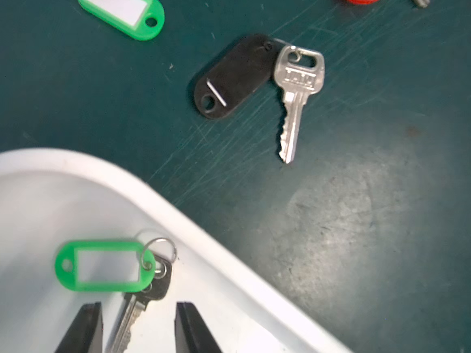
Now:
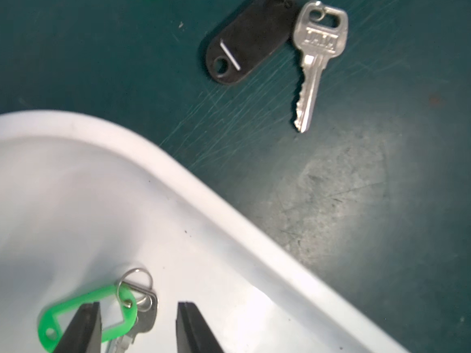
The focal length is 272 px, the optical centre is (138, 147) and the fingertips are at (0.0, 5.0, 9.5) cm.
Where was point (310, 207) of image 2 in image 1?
[299, 234]
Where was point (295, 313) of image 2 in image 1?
[289, 344]
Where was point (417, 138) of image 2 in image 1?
[400, 168]
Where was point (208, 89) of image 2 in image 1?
[197, 124]
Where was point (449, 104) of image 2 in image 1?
[427, 136]
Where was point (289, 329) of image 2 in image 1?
out of view
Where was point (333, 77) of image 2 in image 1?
[314, 112]
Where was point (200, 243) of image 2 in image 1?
[192, 270]
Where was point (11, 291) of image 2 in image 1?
[10, 313]
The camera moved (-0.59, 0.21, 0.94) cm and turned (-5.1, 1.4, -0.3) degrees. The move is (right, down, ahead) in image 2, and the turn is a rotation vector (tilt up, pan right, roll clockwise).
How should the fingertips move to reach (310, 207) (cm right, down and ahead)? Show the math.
In image 1: (299, 234)
Lens distortion: small
With the camera's turn undone = (299, 234) rotated by (5.1, -1.4, 0.3) degrees = (286, 208)
Disparity in x = 286 − 310 = -24 px
Pixels from centre = 286 − 138 = 148 px
Depth = (focal length × move right − pixels from centre × move ahead) ÷ disparity = (272 × (-0.59) − 148 × 0.94) ÷ (-24) = (-160.48 − 139.12) ÷ (-24) = -299.6 ÷ (-24) = 12.5 cm
Right of the camera ≈ 7.9 cm
Down from the camera ≈ 2.5 cm
From the fingertips = (right, down, depth) − fingertips = (7.9, 2.5, 12.5) − (0.0, 5.0, 9.5) = (7.9, -2.5, 3.0) cm
Between the fingers? no
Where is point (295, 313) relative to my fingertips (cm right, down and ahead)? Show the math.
In image 1: (289, 344)
Lens distortion: small
With the camera's turn undone = (289, 344) rotated by (5.1, -1.4, 0.3) degrees = (271, 308)
Disparity in x = 271 − 295 = -24 px
Pixels from centre = 271 − 138 = 133 px
Depth = (focal length × move right − pixels from centre × move ahead) ÷ disparity = (272 × (-0.59) − 133 × 0.94) ÷ (-24) = (-160.48 − 125.02) ÷ (-24) = -285.5 ÷ (-24) = 11.9 cm
Right of the camera ≈ 6.9 cm
Down from the camera ≈ 6.8 cm
From the fingertips = (right, down, depth) − fingertips = (6.9, 6.8, 11.9) − (0.0, 5.0, 9.5) = (6.9, 1.8, 2.4) cm
Between the fingers? no
